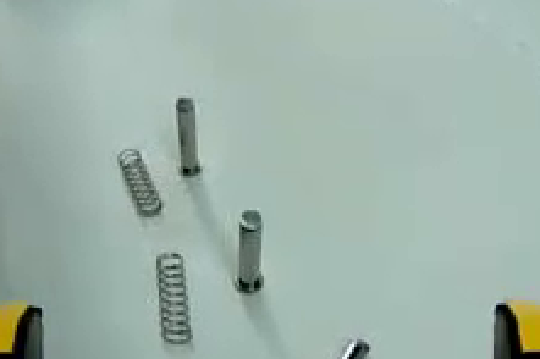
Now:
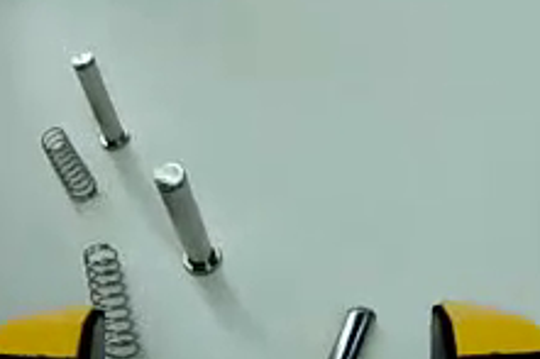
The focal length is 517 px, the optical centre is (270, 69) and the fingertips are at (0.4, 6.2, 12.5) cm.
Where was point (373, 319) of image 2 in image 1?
[366, 351]
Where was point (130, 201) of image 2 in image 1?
[195, 223]
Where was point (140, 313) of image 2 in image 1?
[194, 312]
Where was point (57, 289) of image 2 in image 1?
[125, 280]
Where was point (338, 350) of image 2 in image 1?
out of view
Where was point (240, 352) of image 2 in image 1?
[266, 355]
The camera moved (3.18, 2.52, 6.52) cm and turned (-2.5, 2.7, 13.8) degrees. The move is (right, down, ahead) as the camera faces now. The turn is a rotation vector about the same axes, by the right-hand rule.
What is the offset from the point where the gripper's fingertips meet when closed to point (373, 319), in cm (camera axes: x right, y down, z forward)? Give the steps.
Match in image 1: (366, 351)
Lens distortion: too large to triangulate
Depth ≈ 17.8 cm
Right of the camera ≈ 3.9 cm
Down from the camera ≈ 9.5 cm
From the fingertips = (right, down, depth) - fingertips = (3.9, 9.5, 17.8) - (0.4, 6.2, 12.5) = (3.5, 3.3, 5.3) cm
Between the fingers? no
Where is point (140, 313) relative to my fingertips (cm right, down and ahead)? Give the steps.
Match in image 1: (194, 312)
Lens distortion: too large to triangulate
Depth ≈ 19.4 cm
Right of the camera ≈ -5.4 cm
Down from the camera ≈ 10.2 cm
From the fingertips = (right, down, depth) - fingertips = (-5.4, 10.2, 19.4) - (0.4, 6.2, 12.5) = (-5.8, 4.0, 6.9) cm
Between the fingers? no
